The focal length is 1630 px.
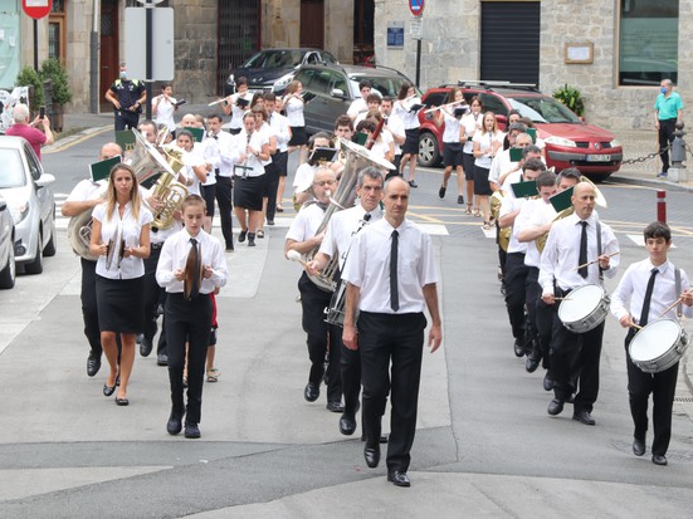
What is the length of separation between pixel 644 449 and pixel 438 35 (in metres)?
31.5

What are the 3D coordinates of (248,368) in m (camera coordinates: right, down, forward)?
(-0.81, 0.91, 13.52)

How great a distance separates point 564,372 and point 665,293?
147cm

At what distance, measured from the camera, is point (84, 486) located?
371 inches

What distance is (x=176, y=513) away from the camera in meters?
8.87

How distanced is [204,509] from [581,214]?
14.0 feet

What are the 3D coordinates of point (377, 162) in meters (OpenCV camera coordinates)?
(0.22, -0.67, 11.27)

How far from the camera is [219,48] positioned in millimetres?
48879

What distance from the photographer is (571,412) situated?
12.4m

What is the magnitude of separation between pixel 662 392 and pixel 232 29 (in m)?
39.9

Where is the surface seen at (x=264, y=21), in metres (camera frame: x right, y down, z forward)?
(-2.53, -7.36, 50.44)

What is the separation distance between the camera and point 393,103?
90.1 ft

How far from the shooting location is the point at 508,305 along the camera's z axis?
47.2ft

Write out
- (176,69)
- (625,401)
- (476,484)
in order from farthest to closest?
1. (176,69)
2. (625,401)
3. (476,484)

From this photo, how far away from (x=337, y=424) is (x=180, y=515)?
2.78 metres

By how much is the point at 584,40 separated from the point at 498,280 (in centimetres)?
2219

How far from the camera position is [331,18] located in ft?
171

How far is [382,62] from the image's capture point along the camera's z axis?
141 ft

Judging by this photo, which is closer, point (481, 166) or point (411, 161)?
point (481, 166)

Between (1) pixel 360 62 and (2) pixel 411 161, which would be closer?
(2) pixel 411 161

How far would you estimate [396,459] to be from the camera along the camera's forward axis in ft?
31.8

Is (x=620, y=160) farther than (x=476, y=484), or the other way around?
(x=620, y=160)

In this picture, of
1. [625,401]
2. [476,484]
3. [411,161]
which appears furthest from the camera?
[411,161]
